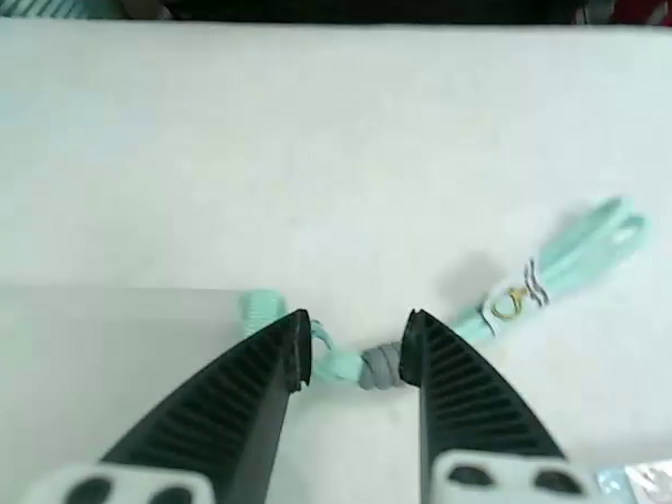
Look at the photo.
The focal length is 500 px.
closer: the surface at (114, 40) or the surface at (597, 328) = the surface at (597, 328)
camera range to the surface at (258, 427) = 10 centimetres
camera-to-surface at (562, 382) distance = 23 centimetres
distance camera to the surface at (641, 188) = 28 centimetres
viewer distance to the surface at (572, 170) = 29 centimetres
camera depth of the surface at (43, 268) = 26 centimetres
